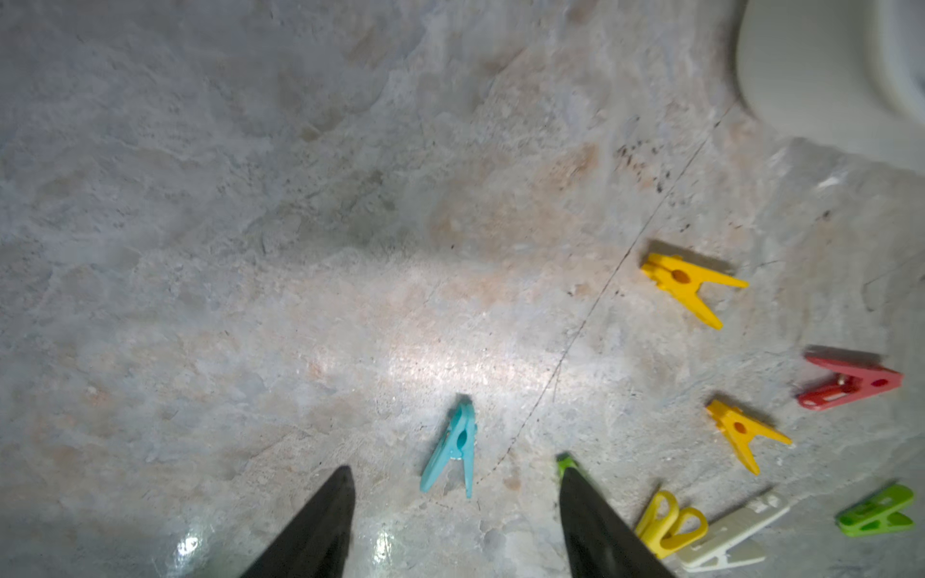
Gripper direction (vertical, image) to get closer to the white clothespin at (724, 548): down.
Carrying the teal clothespin at (457, 444) to the yellow clothespin at (679, 278) means a horizontal move to the right in the frame.
Since the teal clothespin at (457, 444) won't move, the white clothespin at (724, 548) must go to the left in the image to meet it.
Gripper direction (vertical, image) to get closer to the yellow clothespin at (679, 278): up.
